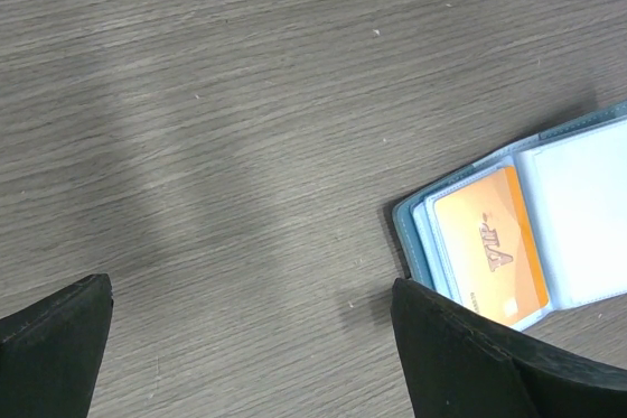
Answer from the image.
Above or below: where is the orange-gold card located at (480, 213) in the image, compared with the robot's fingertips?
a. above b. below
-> a
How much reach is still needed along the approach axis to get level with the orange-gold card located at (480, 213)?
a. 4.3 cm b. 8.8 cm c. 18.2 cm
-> b
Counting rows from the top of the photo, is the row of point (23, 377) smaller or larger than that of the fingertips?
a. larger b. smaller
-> a
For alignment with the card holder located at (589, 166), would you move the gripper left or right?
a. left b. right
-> b
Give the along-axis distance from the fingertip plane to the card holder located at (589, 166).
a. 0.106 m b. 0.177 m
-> a
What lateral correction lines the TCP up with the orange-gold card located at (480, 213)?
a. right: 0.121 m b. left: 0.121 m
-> a
